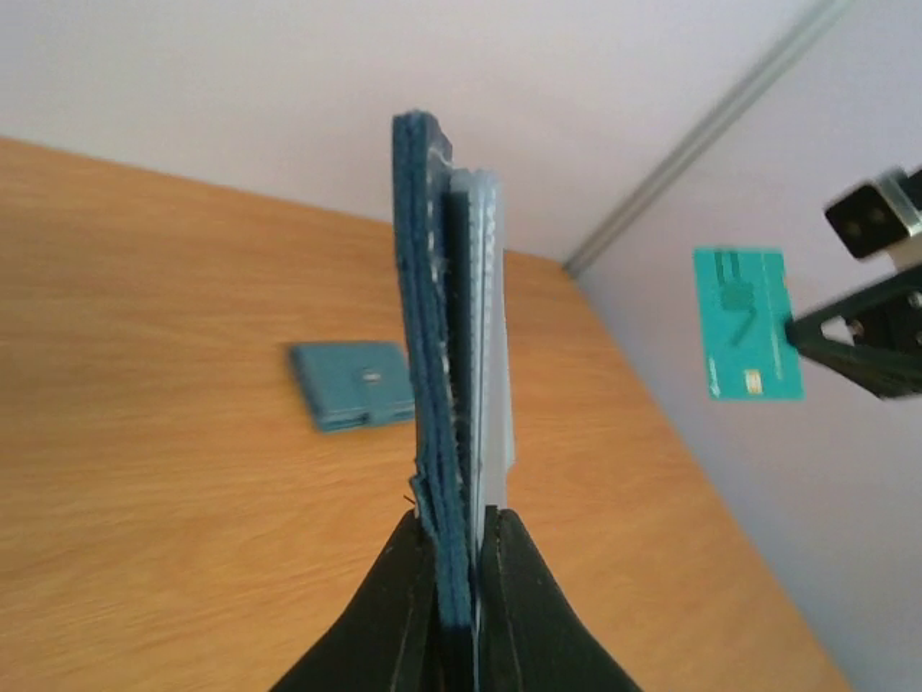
Using camera axes x right, y down, z forward, what displacement in cm would take the gripper's fingertips to the teal wallet? (-8.2, -0.1, 35.4)
What is the vector from the point where the gripper's fingertips close together to the teal-green credit card? Camera axes: x right, y down, z forward. Unit: cm. (15.4, -5.5, 20.6)
